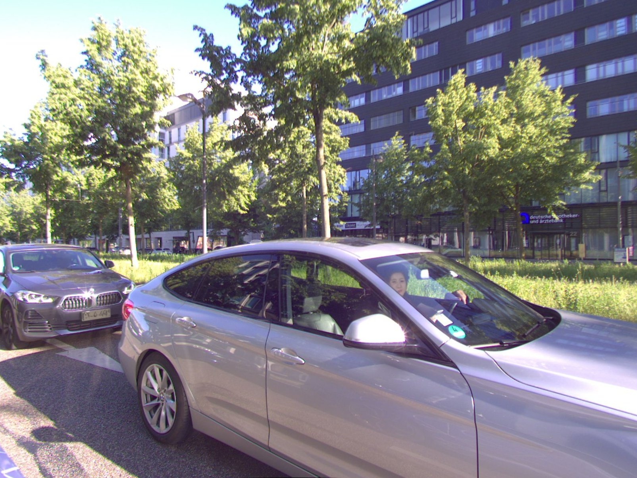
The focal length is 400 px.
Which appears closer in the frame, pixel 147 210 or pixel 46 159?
pixel 46 159

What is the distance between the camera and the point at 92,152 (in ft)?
51.5

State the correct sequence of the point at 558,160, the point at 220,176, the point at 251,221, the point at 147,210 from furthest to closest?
1. the point at 251,221
2. the point at 147,210
3. the point at 220,176
4. the point at 558,160

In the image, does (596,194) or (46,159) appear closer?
(46,159)

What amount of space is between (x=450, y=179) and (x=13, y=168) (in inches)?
922

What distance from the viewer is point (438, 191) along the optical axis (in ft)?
67.7

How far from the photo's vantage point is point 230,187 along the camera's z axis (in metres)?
29.6

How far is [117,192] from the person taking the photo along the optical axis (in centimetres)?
3520

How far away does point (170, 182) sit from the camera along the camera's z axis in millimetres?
31013

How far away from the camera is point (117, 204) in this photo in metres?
37.8

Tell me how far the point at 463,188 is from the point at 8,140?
24.0m

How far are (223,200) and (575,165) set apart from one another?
25150 mm

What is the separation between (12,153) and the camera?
2066cm

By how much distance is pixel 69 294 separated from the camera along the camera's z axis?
537 cm

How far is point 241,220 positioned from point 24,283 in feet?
127

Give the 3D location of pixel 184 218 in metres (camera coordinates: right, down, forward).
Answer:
(-17.67, -2.59, 50.99)

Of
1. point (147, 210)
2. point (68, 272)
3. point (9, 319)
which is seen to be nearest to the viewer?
point (9, 319)

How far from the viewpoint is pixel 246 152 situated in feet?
38.1

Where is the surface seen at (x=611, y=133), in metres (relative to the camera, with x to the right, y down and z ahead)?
(25.61, -9.00, 36.59)

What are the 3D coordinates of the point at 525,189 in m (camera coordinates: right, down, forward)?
(14.29, -3.39, 28.63)

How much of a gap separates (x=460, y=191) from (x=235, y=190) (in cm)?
1669

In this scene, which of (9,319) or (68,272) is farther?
(68,272)

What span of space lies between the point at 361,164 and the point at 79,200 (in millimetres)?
33842
